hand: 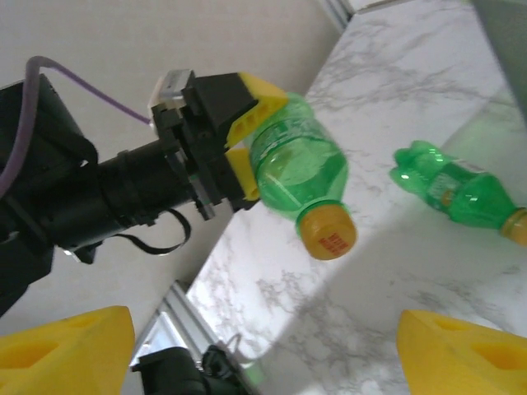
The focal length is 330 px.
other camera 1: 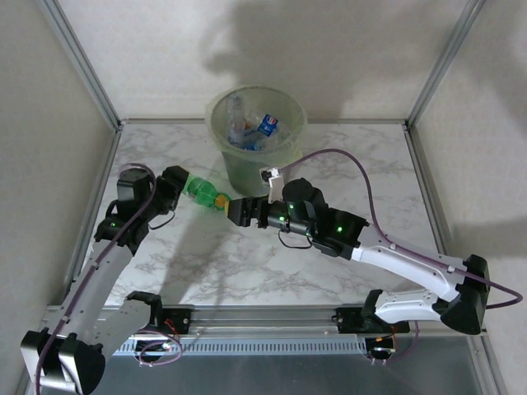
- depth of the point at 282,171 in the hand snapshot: 19.5 cm.
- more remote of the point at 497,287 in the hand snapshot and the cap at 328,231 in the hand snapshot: The point at 497,287 in the hand snapshot.
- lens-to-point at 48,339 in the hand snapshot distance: 7.1 cm.
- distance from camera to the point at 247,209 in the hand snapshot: 29.9 cm.
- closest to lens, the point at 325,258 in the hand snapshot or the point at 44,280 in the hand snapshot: The point at 325,258 in the hand snapshot.
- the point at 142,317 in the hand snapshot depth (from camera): 68.1 cm.
